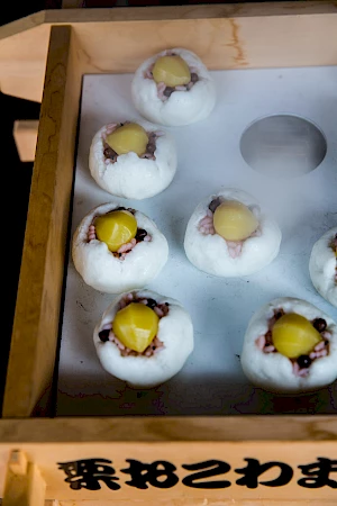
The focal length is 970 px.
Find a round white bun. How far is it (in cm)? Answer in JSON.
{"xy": [156, 362], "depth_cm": 66.7}
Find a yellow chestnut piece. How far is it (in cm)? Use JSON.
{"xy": [136, 326], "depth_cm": 65.7}
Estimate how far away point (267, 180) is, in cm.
78.0
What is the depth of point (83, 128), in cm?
82.1
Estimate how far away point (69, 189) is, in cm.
77.4
